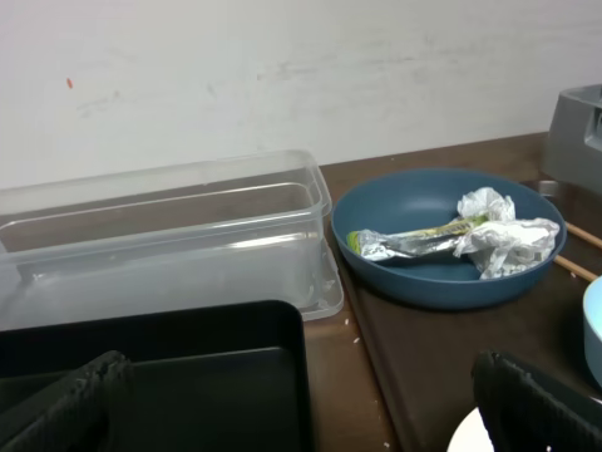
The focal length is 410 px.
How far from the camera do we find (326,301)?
0.35 metres

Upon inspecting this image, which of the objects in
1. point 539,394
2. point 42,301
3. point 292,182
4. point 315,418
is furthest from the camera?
point 292,182

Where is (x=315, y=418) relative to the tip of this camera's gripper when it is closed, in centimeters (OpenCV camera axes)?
(1.0, 9.1, 16.9)

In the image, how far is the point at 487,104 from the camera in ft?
2.02

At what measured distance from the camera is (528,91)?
24.20 inches

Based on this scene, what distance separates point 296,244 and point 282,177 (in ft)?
0.35

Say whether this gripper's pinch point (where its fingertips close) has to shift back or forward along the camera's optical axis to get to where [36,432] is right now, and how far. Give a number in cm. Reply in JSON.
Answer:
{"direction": "back", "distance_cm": 3.3}

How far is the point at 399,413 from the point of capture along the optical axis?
0.26m

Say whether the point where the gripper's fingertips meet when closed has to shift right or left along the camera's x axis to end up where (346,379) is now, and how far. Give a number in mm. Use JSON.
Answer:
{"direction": "right", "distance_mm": 33}

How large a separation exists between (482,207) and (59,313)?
15.12 inches

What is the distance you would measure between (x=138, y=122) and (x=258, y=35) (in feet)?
0.66

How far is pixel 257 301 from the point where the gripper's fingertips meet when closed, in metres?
0.22

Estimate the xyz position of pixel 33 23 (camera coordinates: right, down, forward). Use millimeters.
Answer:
(-322, -244, 484)

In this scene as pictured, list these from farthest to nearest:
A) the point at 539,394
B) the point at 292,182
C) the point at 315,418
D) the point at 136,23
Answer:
1. the point at 136,23
2. the point at 292,182
3. the point at 315,418
4. the point at 539,394

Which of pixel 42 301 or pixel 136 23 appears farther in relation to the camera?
pixel 136 23

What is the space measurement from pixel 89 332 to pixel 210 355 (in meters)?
0.09

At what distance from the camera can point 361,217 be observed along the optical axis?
0.43 m

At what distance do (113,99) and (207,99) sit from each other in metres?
0.12

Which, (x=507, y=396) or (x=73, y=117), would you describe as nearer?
(x=507, y=396)

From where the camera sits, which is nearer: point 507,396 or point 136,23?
point 507,396

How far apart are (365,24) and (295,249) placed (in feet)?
1.21

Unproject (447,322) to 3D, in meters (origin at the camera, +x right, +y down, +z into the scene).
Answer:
(0.117, 0.077, 0.325)

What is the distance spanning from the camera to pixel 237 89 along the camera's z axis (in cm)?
55.6

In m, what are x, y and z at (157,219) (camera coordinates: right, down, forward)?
(-0.152, -0.007, 0.432)

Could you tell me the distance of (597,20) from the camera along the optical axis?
0.58 meters

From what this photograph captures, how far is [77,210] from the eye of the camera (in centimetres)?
40.9

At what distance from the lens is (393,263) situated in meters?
0.38
